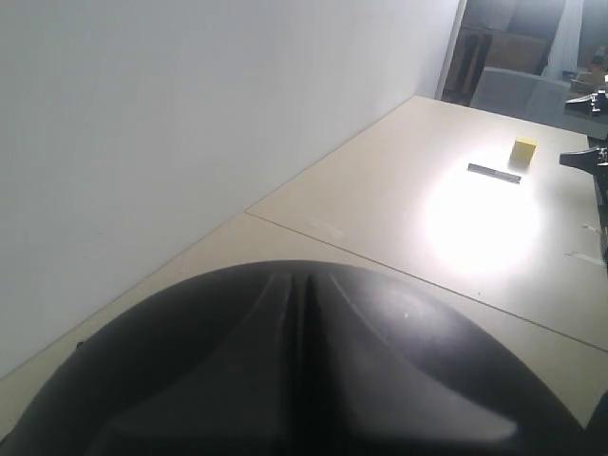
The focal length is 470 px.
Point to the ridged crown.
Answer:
(304, 379)

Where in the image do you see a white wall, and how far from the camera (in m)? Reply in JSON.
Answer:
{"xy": [190, 115], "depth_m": 0.545}

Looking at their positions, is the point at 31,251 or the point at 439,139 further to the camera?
the point at 439,139

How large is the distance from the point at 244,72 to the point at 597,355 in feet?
1.759

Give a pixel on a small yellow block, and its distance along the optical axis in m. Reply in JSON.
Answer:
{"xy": [523, 147], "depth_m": 1.060}

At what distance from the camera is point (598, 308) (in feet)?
1.991

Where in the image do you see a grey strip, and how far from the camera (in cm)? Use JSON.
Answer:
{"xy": [495, 173], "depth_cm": 95.4}

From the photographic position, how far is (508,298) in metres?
0.607

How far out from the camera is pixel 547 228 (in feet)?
2.550

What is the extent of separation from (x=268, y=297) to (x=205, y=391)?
37 mm

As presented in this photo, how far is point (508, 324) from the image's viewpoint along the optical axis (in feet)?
1.861

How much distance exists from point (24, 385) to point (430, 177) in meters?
0.737

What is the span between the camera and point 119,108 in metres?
0.454

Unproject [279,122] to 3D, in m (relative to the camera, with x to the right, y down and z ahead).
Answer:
(-0.035, -0.133, 0.730)

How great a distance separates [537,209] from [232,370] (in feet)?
2.865

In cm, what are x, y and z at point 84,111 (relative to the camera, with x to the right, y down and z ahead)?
(-19.5, -8.5, 42.1)

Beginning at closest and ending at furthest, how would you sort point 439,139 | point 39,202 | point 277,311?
point 277,311 → point 39,202 → point 439,139

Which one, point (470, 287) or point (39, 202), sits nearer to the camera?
point (39, 202)

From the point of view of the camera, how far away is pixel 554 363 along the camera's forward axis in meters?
0.517

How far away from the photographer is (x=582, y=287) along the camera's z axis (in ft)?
2.103

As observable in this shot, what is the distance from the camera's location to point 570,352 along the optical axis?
53.3 centimetres
